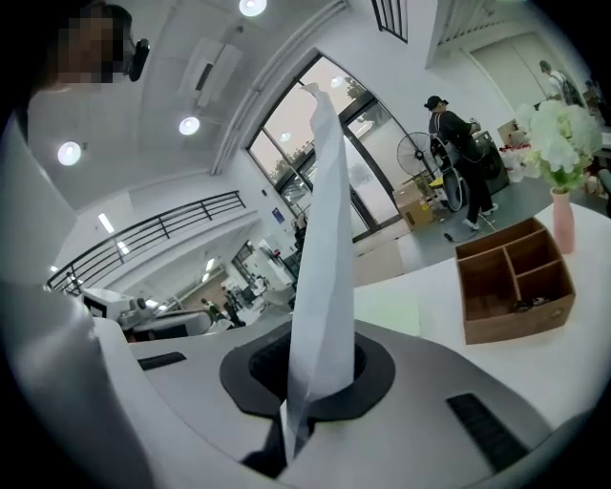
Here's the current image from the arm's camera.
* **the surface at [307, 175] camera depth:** 369.8 centimeters
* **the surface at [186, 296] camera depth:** 509.7 centimeters
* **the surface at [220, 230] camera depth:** 366.0 centimeters
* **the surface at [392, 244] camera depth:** 235.1 centimeters
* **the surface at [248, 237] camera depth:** 555.9 centimeters
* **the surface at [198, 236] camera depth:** 318.8 centimeters
